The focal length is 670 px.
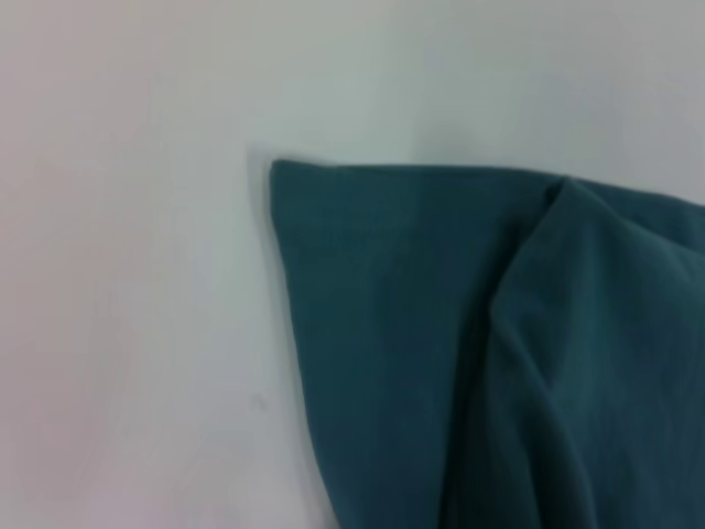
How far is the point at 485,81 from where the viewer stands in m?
0.254

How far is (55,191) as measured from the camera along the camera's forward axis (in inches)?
7.04

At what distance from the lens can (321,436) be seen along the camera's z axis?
0.195m

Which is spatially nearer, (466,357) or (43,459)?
(43,459)

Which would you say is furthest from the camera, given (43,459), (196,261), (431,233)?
(431,233)

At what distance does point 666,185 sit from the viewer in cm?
28.5

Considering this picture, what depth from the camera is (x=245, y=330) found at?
193 millimetres

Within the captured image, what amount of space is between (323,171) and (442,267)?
0.167 feet

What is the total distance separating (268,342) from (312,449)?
0.033 meters

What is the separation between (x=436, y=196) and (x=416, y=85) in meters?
0.042

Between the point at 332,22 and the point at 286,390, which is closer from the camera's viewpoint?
the point at 286,390

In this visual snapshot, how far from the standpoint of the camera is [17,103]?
0.180 m

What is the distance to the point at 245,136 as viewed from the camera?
0.206 meters

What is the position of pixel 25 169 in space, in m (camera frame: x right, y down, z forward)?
(-0.083, -0.026, 0.177)

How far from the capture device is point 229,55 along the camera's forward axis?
0.210m

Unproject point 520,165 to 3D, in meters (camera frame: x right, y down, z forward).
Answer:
(0.065, -0.039, 0.252)

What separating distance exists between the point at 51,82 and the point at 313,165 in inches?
3.05

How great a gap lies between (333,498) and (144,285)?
80 mm

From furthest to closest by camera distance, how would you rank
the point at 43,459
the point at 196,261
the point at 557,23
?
the point at 557,23 > the point at 196,261 > the point at 43,459

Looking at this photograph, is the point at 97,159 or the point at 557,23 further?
the point at 557,23

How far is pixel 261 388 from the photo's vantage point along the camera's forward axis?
192 millimetres

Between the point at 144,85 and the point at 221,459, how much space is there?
0.109 m

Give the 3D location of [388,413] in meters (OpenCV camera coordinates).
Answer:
(0.013, 0.044, 0.204)
